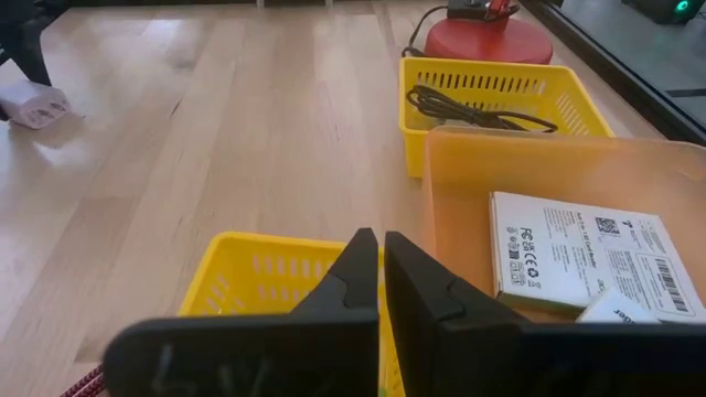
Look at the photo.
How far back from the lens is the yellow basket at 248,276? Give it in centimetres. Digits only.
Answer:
20.4
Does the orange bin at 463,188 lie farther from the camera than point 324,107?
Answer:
No
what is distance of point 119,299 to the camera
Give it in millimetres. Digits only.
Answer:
224
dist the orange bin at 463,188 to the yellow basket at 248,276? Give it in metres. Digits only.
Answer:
0.176
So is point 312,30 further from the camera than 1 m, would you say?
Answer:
No
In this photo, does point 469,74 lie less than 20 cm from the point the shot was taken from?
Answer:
No
